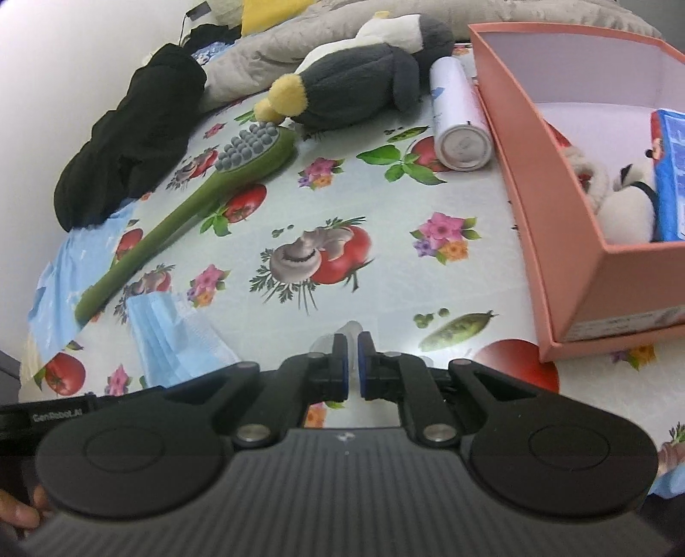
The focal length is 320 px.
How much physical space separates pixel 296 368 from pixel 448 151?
0.894 feet

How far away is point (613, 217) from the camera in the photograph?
167 mm

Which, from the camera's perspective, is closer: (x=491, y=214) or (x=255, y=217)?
(x=491, y=214)

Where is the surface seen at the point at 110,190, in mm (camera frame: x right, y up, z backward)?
(-504, 160, -521)

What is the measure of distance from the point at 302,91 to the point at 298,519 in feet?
1.17

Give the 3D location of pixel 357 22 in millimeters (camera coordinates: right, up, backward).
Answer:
(19, 482, -498)

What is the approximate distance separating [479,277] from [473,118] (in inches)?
6.09

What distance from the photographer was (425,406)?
0.218 feet

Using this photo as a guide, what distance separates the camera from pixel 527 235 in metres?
0.21

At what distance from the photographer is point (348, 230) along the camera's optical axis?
30.6 cm

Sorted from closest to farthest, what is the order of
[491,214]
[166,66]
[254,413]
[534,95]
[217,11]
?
[254,413], [491,214], [534,95], [166,66], [217,11]

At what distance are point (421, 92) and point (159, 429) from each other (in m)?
0.48

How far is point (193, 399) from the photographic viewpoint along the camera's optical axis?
0.07 metres

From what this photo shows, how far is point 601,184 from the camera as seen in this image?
0.595ft

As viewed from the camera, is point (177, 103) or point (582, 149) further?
point (177, 103)

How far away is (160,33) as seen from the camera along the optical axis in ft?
4.62

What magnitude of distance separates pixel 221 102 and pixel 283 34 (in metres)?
0.22

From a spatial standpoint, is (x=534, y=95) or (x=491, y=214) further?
(x=534, y=95)

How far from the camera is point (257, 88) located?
616mm

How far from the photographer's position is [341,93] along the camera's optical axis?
0.32m

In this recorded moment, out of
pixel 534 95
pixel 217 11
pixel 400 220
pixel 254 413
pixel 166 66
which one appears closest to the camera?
pixel 254 413

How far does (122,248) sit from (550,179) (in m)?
0.59

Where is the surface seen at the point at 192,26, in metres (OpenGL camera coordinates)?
(-1.007, 1.545, -1.431)
